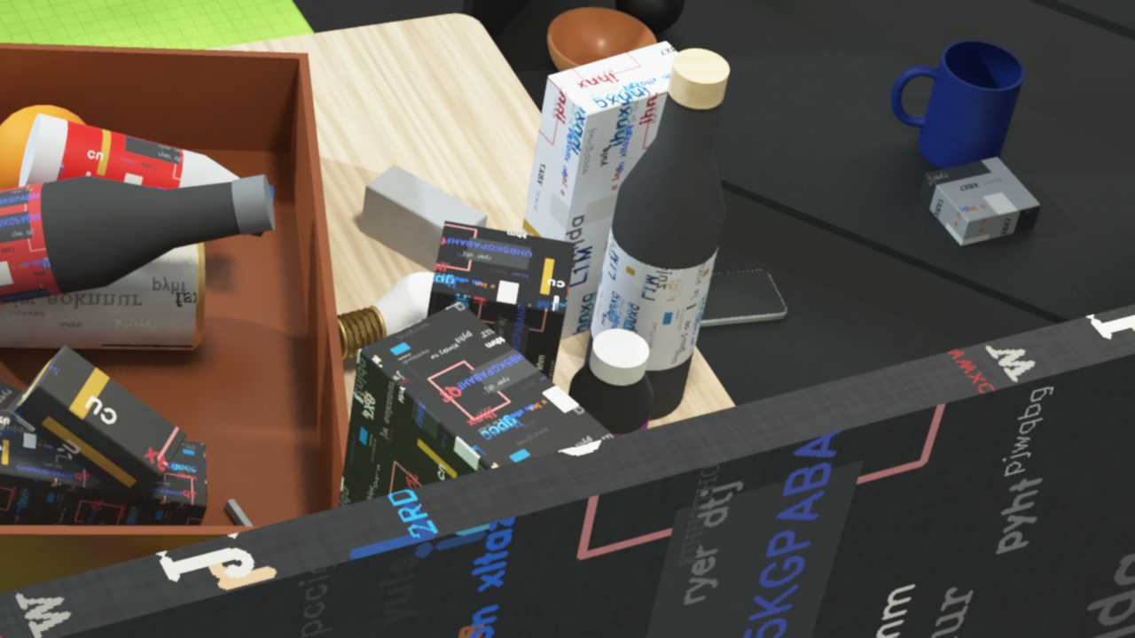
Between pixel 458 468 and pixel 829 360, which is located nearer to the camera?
pixel 458 468

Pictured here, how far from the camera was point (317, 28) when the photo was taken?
3.231m

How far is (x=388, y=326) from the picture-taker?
1617 mm

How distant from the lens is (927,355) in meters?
2.944

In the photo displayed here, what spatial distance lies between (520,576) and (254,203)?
2.312 feet

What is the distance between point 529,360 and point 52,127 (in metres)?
0.293

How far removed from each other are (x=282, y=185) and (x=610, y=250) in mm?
259

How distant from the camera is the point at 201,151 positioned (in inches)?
69.24

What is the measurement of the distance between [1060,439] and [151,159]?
777mm

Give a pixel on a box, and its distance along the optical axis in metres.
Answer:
(98, 424), 1.433 metres

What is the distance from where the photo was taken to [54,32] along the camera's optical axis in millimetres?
1835

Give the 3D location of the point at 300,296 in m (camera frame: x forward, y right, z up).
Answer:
(1.672, -0.156, 0.013)

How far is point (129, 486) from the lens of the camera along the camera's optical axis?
57.22 inches

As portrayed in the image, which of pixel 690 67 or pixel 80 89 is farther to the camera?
pixel 80 89

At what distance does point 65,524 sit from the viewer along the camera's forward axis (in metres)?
1.469

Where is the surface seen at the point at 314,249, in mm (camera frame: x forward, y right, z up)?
(1622, -143, 39)

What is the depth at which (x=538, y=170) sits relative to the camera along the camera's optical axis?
162.2cm

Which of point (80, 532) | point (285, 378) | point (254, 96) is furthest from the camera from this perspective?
point (254, 96)

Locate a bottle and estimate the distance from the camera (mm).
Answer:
(113, 229), 1504 mm
